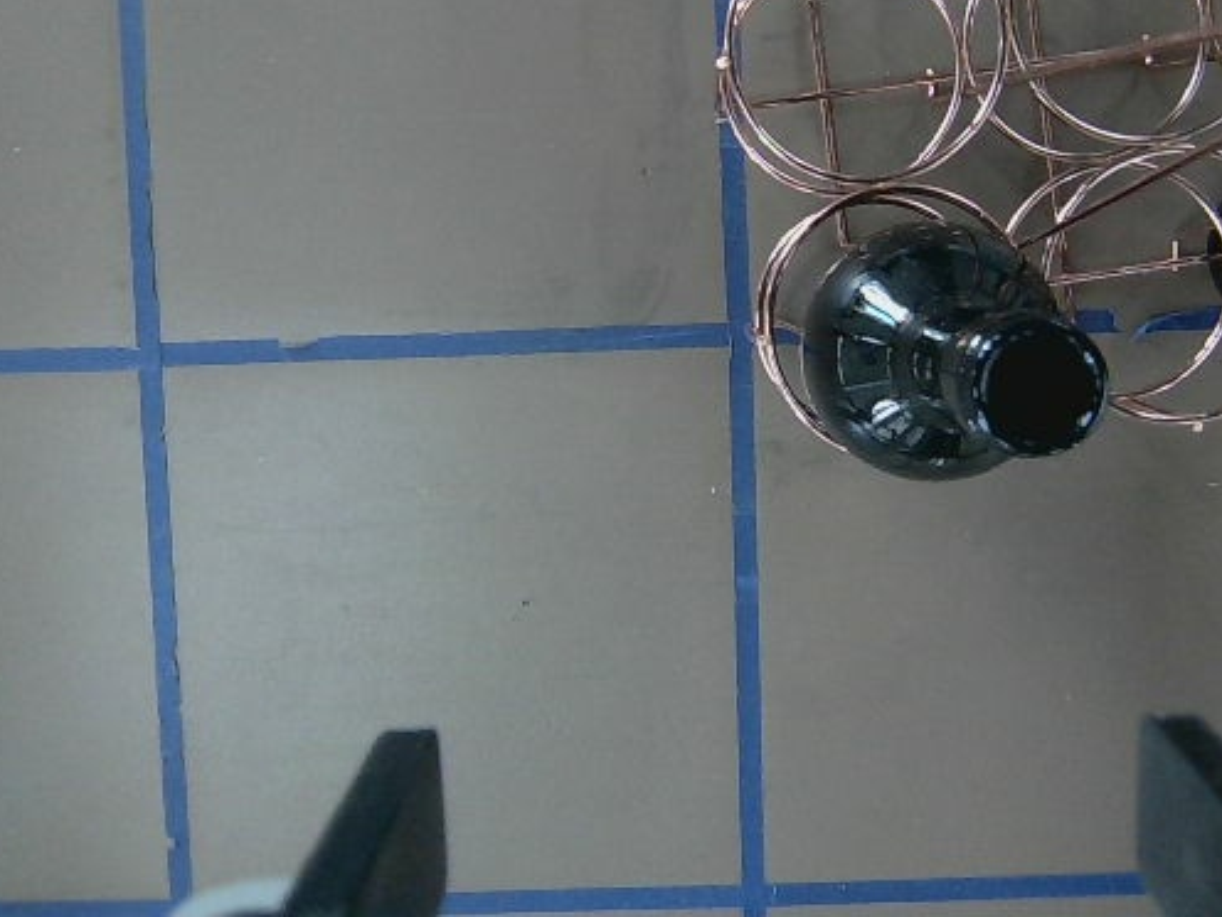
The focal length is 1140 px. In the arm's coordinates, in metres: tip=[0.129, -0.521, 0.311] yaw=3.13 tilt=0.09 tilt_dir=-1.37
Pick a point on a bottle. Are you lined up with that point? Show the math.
Bottle: at (947, 368)
Where the gripper would land: (744, 460)
Offset right in the picture ~ 0.039 m
Offset up in the picture ~ 0.047 m
Picture right, in the arm's axes = (cos(yaw), sin(yaw)) = (cos(3.13), sin(3.13)) = (-1.000, 0.012)
Picture up, in the arm's axes = (-sin(yaw), cos(yaw)) = (-0.012, -1.000)
Move = offset right * picture right + offset up * picture up = 0.039 * (-1.000, 0.012) + 0.047 * (-0.012, -1.000) = (-0.040, -0.047) m
Goal = tip + move = (0.129, -0.521) + (-0.040, -0.047) = (0.089, -0.568) m
Length of the move = sqrt((-0.040)**2 + (-0.047)**2) = 0.062 m
Lined up (within 0.02 m)? 0.062 >= 0.02, so no
